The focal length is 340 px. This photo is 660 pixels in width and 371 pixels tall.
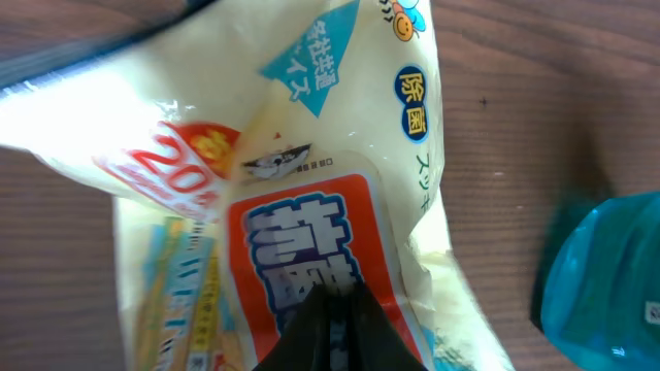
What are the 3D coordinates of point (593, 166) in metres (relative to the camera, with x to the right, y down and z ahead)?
(0.131, -0.010, 0.166)

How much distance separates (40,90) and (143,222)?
0.056m

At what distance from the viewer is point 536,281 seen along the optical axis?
14.5cm

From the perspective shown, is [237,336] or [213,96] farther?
[213,96]

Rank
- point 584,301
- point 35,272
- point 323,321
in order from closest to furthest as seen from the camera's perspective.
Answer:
point 323,321 < point 35,272 < point 584,301

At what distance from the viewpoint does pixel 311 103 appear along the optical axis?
0.097m

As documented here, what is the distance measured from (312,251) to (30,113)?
0.105 m

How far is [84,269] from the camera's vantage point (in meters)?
0.109

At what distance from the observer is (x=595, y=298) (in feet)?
0.412

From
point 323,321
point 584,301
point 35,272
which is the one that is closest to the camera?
point 323,321

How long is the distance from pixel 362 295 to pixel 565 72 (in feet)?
0.559

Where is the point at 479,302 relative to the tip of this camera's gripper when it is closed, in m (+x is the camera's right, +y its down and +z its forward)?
(0.062, 0.015, 0.043)

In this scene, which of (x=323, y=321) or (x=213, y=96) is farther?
(x=213, y=96)

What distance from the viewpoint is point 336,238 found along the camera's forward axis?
84 mm

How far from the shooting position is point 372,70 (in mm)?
96

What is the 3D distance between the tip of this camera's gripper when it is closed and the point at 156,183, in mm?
70

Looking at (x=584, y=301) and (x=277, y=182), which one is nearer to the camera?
(x=277, y=182)

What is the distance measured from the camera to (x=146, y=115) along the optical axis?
117 mm

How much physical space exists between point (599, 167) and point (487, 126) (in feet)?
0.214

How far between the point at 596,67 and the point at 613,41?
0.024 meters

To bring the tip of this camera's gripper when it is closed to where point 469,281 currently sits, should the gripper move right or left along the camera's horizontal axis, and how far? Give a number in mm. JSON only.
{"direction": "right", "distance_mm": 58}

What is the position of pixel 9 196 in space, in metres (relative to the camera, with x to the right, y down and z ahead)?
(-0.106, 0.003, 0.109)

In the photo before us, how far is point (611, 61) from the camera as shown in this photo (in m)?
0.184

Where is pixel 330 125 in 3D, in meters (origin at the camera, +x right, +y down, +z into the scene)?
(-0.001, -0.017, 0.094)

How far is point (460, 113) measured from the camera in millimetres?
155

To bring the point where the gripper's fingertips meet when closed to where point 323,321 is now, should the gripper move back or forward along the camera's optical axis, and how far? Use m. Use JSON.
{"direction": "back", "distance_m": 0.018}

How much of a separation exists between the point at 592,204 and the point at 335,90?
145 mm
